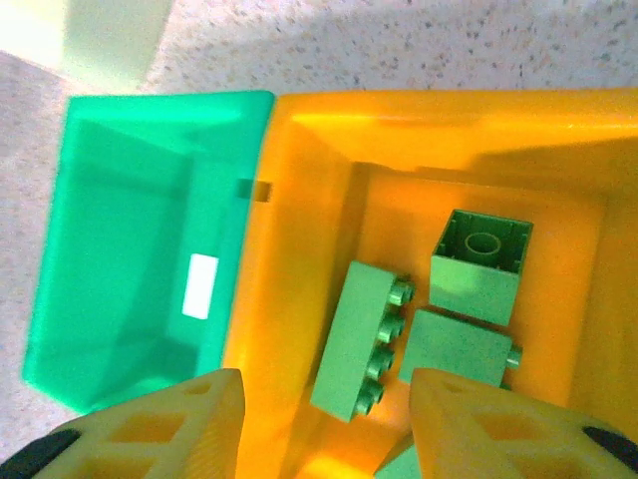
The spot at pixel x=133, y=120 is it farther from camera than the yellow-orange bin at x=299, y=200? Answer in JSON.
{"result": true}

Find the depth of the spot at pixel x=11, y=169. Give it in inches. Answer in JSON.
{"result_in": 14.2}

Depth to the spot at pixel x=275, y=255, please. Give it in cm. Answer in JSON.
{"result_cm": 13.5}

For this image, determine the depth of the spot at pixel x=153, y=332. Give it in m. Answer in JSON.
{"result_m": 0.241}

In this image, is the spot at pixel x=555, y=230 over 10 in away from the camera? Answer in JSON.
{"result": false}

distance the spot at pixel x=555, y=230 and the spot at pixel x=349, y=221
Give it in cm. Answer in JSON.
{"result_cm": 8.5}

